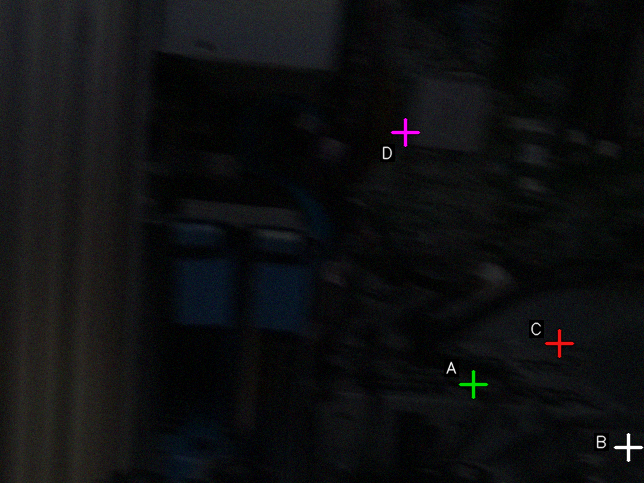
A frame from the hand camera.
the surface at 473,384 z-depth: 12.5 in
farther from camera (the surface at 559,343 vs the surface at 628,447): the surface at 559,343
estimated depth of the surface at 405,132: 13.6 in
